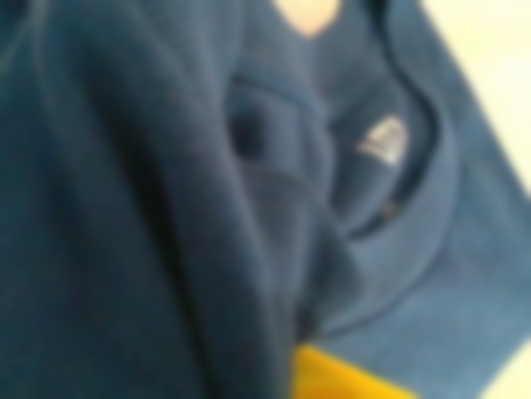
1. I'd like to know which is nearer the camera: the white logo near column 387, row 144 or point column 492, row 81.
white logo near column 387, row 144
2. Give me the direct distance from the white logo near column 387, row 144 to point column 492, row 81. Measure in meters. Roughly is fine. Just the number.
0.10
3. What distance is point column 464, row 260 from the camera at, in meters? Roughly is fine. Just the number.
0.22
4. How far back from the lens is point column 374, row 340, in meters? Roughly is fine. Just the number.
0.19
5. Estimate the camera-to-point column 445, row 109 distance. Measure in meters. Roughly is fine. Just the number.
0.23
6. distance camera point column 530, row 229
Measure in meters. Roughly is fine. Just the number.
0.24
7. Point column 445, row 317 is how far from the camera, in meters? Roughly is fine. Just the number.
0.21
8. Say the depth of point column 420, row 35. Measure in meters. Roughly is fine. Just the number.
0.24
